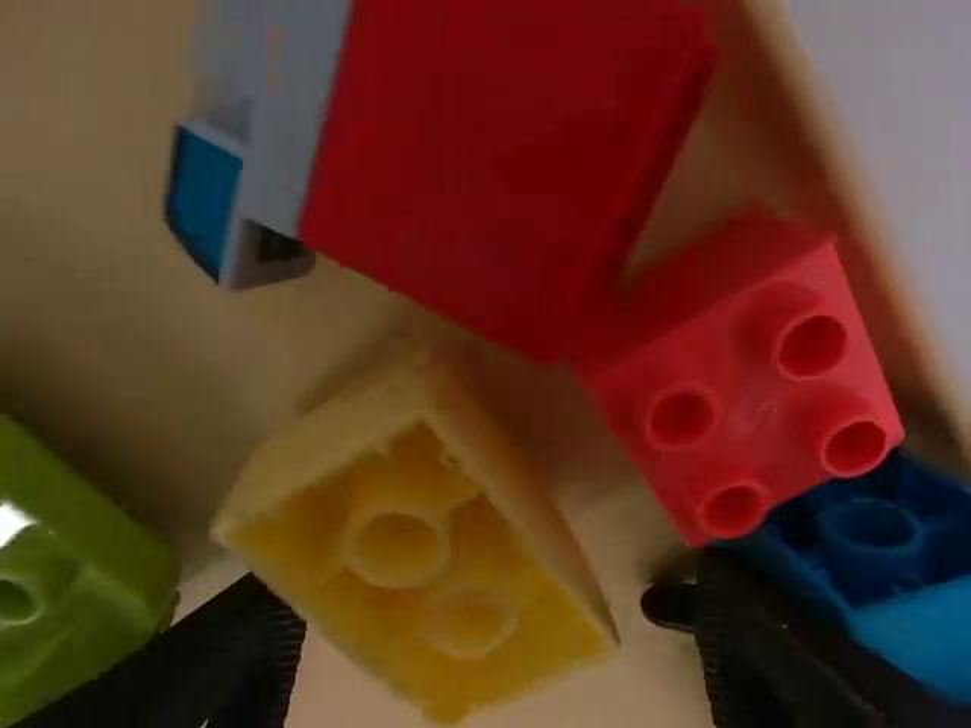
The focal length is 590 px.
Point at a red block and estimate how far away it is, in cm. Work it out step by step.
Location: (744, 379)
Edges: (626, 445), (858, 312)
Size in pixels = sqrt((858 - 626)^2 + (445 - 312)^2) = 267 px
Real size ≈ 3.2 cm
Distance from the camera = focal length * real size / size in pixels = 590 * 3.2 / 267 = 7.1 cm
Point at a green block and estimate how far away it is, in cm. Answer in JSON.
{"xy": [61, 575], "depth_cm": 8.1}
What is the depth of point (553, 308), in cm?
6.1
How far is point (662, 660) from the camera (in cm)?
12.5
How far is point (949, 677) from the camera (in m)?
0.077
